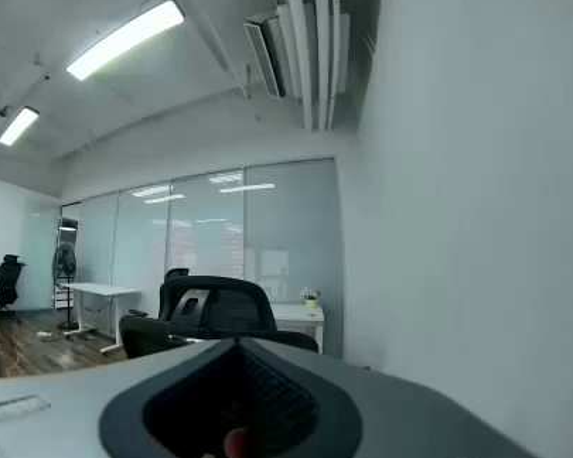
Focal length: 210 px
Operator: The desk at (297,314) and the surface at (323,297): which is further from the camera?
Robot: the surface at (323,297)
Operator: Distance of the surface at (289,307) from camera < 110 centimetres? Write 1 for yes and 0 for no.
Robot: 0
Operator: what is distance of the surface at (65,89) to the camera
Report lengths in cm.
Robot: 154 centimetres
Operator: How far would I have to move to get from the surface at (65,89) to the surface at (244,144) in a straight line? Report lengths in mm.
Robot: 2505 millimetres
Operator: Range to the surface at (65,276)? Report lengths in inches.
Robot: 89 inches
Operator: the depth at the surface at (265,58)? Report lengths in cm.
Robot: 155 centimetres
